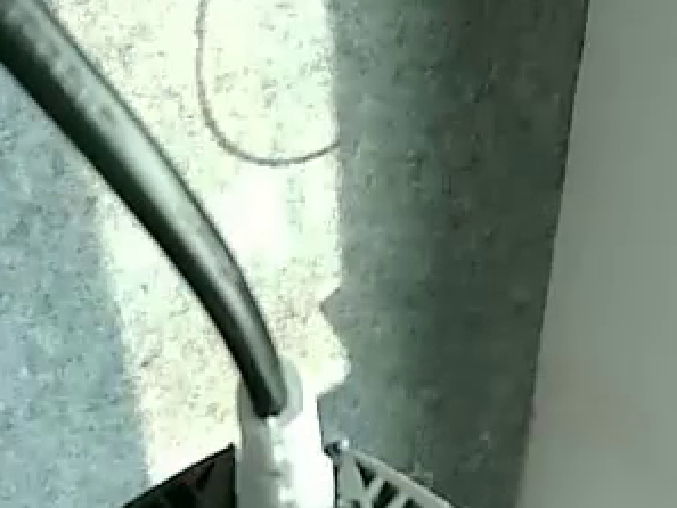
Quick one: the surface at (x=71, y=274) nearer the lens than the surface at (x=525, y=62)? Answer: yes
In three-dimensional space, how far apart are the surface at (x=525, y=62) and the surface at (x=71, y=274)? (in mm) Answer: The vector from the surface at (x=525, y=62) to the surface at (x=71, y=274) has a length of 208 mm.
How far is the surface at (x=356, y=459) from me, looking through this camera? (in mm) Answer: In camera coordinates, the surface at (x=356, y=459) has a depth of 123 mm.
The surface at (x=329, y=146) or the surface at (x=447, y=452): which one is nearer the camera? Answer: Comparing the surface at (x=329, y=146) with the surface at (x=447, y=452), the nearer to the camera is the surface at (x=329, y=146).
